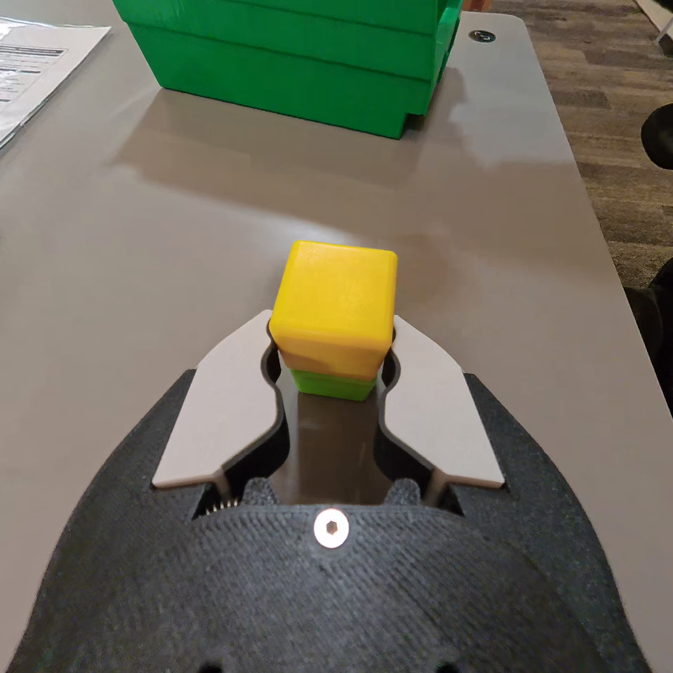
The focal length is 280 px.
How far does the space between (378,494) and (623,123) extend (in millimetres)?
2411

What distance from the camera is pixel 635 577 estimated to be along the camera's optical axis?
0.13 m

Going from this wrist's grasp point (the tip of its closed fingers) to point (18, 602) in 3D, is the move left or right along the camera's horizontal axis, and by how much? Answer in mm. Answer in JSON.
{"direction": "left", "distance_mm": 140}

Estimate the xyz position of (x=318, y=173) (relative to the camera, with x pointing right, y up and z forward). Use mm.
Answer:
(-16, 145, 252)

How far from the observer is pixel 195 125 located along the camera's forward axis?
0.28 meters

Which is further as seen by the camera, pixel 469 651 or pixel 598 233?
pixel 598 233

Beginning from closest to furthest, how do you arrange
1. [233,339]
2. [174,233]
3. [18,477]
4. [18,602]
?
[233,339], [18,602], [18,477], [174,233]

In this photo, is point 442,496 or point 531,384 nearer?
point 442,496

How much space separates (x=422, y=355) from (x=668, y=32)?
136.67 inches

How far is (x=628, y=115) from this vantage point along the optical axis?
1567 mm

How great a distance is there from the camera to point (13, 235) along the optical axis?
0.705ft

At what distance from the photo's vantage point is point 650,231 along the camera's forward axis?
1195 mm

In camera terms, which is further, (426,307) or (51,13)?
(51,13)

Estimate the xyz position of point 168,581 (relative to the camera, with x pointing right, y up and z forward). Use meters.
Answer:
(-0.026, -0.038, 0.044)

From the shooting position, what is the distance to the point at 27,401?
0.535 feet

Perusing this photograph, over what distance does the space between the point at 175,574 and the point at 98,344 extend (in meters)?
0.19

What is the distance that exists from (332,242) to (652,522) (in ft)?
0.81

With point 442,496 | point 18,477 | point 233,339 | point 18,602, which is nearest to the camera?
point 442,496

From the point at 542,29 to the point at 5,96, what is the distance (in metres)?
3.13

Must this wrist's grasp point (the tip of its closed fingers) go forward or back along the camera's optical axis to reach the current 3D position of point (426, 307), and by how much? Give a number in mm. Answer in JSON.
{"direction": "forward", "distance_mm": 52}

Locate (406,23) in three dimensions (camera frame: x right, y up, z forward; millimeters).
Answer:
(49, 217, 196)

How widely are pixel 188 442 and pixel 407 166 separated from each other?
282 millimetres

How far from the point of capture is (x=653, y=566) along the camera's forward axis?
0.444 feet

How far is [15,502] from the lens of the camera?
142 mm

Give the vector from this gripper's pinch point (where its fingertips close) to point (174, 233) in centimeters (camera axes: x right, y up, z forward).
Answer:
(-12.4, 7.0, 7.5)

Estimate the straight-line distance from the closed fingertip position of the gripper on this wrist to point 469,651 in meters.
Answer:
0.12

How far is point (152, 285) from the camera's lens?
0.652ft
